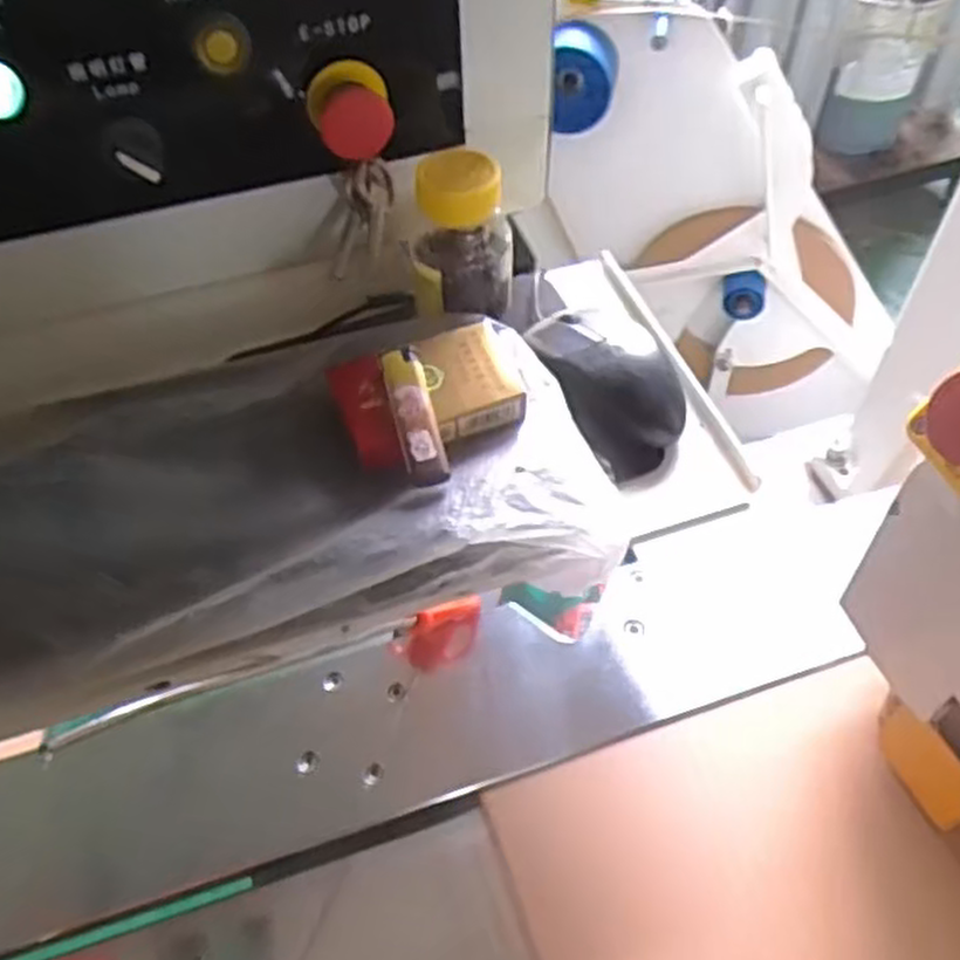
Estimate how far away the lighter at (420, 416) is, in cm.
44.8
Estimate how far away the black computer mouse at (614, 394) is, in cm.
51.2
